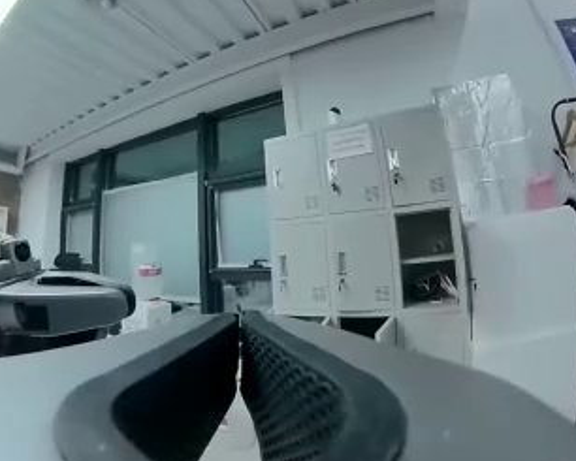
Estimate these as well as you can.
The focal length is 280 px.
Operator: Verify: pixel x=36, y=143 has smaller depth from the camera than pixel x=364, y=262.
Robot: No.
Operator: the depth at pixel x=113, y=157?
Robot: 3.14 m.
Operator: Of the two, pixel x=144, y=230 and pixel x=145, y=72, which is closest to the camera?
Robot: Pixel x=145, y=72.
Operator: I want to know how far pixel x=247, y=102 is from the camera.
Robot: 2.40 m.
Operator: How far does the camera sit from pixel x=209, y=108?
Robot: 2.46 m.
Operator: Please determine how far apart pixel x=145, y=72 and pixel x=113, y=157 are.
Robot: 1.48 m.
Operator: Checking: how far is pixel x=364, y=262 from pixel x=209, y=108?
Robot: 2.04 m.
